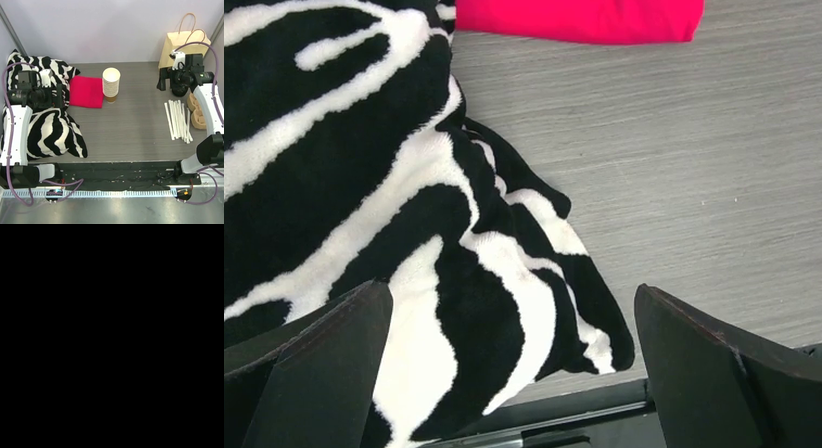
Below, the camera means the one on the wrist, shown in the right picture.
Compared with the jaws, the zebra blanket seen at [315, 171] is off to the left.
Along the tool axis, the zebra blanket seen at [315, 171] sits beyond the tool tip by 7 cm.
